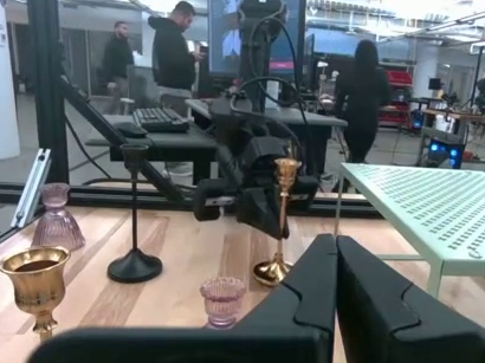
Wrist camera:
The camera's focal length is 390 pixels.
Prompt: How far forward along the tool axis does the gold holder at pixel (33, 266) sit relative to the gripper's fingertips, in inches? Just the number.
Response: 4

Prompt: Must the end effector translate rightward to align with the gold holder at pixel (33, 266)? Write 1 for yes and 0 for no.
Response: 0

